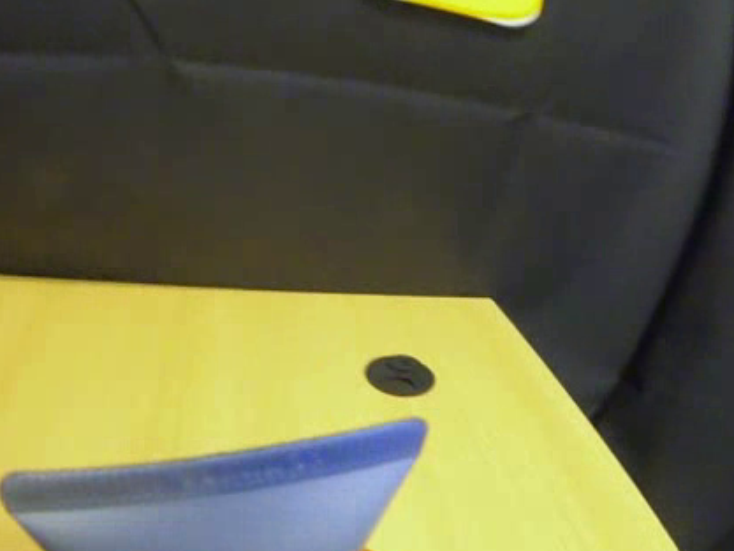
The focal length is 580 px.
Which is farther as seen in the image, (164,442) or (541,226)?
(541,226)

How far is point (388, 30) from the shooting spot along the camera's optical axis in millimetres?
388

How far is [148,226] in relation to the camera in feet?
1.435

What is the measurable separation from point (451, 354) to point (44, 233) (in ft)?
1.189

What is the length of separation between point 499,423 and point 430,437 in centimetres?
5.6

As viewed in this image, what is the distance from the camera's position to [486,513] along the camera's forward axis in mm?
297

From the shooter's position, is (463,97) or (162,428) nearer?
(162,428)

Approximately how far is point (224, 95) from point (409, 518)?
342mm

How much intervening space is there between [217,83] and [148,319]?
0.730 feet

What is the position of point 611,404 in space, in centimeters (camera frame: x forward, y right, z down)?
(67.4, 32.9, 18.4)

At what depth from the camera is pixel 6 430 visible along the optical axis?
28.5 centimetres

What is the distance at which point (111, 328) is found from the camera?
1.364ft

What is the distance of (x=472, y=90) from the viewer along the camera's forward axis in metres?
0.434

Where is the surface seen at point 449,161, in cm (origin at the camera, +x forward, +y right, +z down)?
(46.7, 7.3, -10.8)

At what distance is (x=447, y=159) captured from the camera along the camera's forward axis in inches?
18.32

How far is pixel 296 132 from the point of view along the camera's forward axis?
418 mm

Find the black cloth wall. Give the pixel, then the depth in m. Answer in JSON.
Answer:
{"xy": [233, 148], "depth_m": 0.413}

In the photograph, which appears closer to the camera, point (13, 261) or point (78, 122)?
point (78, 122)
